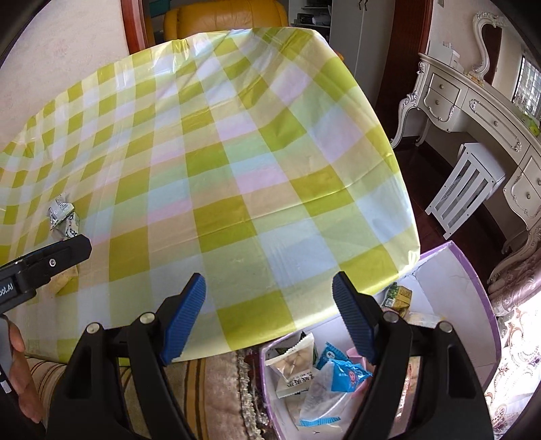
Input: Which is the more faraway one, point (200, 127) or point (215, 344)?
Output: point (200, 127)
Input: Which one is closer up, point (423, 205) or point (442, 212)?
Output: point (442, 212)
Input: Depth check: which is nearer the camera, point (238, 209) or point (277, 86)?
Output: point (238, 209)
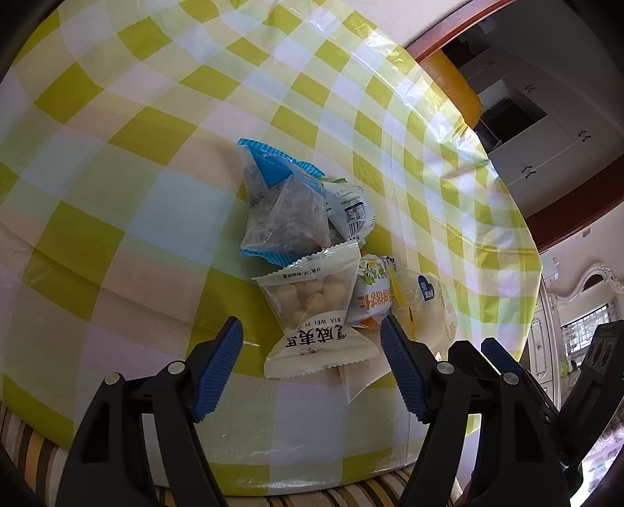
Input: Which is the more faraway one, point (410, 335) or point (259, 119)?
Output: point (259, 119)
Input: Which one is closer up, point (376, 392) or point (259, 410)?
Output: point (259, 410)
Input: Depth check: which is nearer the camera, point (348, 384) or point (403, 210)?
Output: point (348, 384)
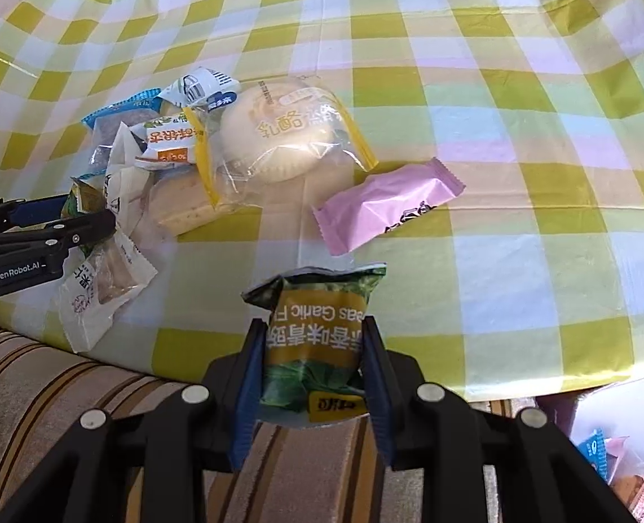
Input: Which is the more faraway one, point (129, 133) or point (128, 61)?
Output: point (128, 61)
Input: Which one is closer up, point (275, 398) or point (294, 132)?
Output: point (275, 398)
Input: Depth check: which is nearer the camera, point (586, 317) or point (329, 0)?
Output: point (586, 317)
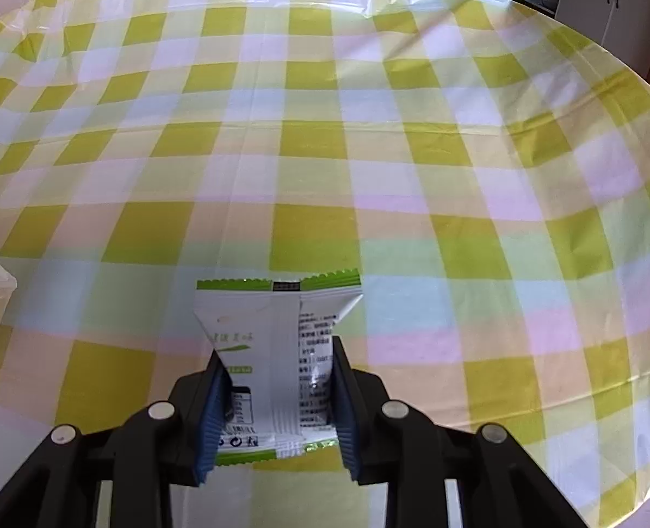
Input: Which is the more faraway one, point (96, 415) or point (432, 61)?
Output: point (432, 61)
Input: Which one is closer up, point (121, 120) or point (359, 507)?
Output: point (359, 507)
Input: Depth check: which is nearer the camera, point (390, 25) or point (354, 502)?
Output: point (354, 502)
